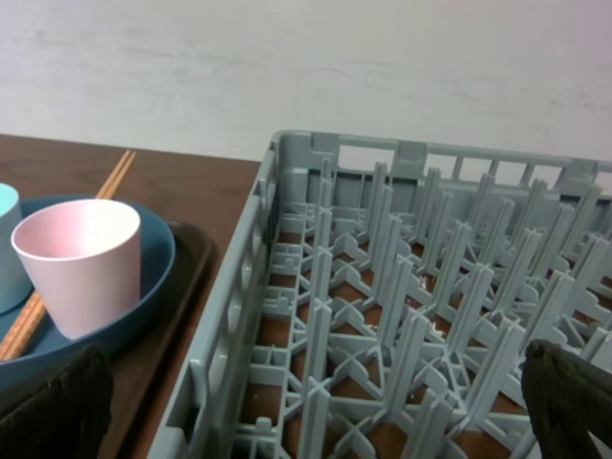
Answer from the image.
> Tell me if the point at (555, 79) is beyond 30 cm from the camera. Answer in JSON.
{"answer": true}
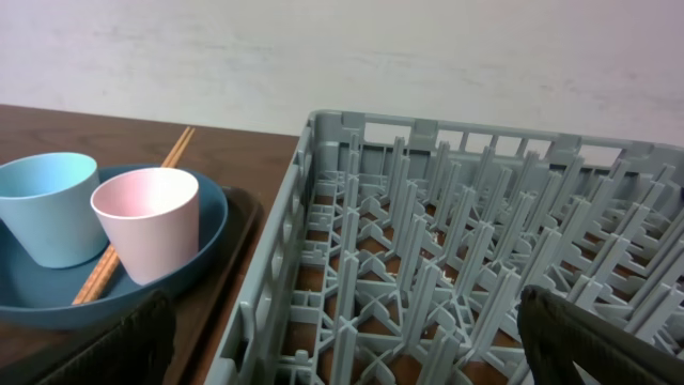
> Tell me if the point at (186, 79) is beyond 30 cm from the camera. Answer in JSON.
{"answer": true}
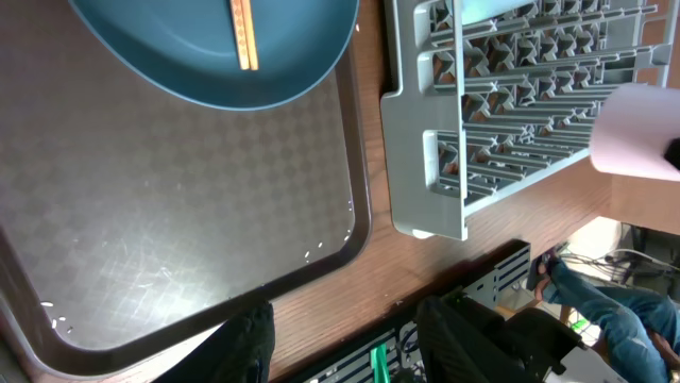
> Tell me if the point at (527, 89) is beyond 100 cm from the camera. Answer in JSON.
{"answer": false}
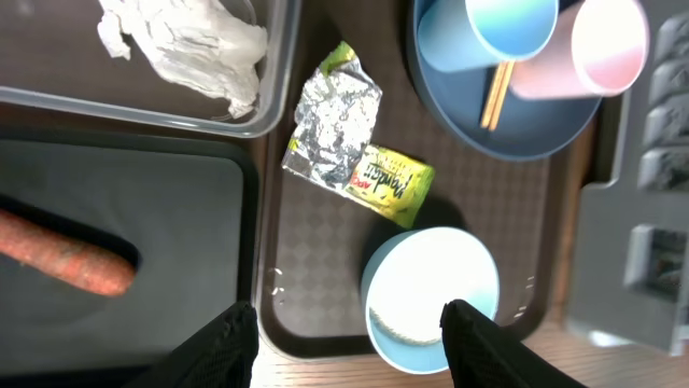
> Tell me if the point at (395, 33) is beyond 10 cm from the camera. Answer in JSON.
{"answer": true}
